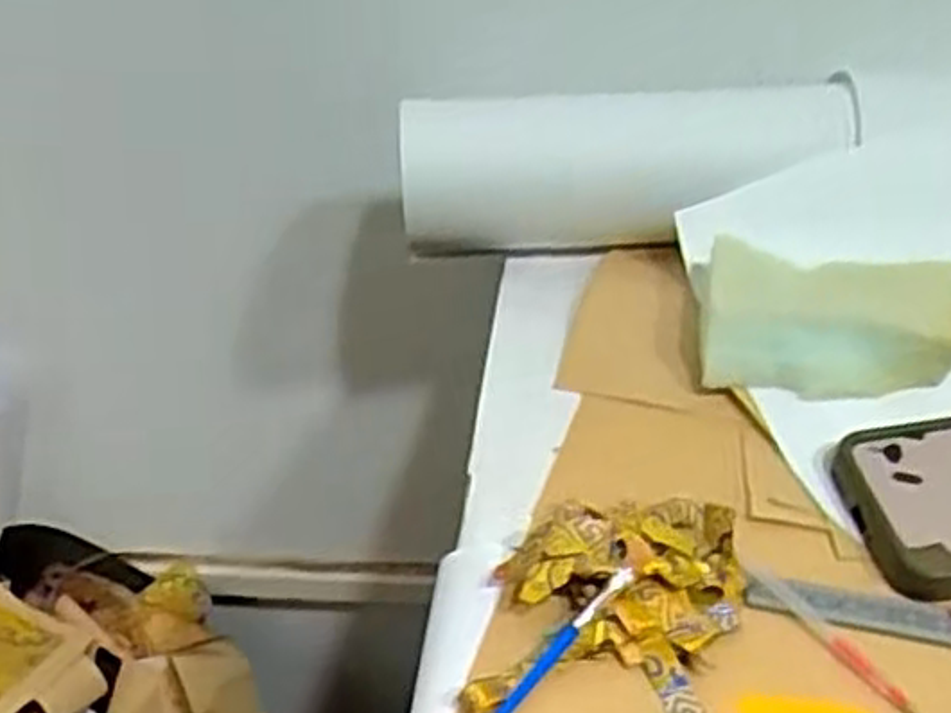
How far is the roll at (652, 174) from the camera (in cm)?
55.0
